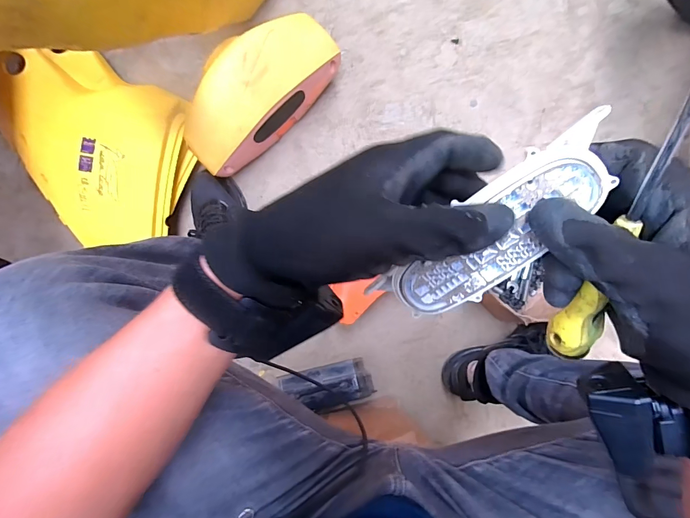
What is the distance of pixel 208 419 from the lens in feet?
0.933

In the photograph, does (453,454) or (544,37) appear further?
(544,37)

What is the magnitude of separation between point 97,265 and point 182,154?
39.5cm

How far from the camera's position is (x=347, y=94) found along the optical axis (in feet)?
2.252

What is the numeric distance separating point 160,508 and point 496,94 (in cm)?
78.8

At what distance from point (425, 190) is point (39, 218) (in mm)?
862

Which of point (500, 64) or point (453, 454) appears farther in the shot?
point (500, 64)

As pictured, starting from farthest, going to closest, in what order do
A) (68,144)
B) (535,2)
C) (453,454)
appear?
1. (535,2)
2. (68,144)
3. (453,454)

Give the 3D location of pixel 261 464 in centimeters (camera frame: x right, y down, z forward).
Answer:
(-7.7, 18.8, 31.7)

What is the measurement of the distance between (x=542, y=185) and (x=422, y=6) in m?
0.668

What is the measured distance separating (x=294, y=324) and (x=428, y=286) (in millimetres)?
90

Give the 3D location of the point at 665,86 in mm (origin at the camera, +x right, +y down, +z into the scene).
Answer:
(608, -326, 659)

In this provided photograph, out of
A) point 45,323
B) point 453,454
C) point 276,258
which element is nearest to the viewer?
point 276,258

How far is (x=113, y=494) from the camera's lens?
18.9 centimetres

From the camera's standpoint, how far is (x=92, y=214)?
0.631m

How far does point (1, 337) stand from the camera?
20.7cm

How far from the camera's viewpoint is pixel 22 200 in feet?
2.400

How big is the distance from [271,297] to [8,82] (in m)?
0.759

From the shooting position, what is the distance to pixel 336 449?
37.9 cm

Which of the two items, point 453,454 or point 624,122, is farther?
point 624,122

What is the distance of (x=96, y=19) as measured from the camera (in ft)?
1.190

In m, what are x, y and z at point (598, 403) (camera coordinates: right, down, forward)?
(0.149, 0.085, 0.201)

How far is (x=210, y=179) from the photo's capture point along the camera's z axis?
655 millimetres
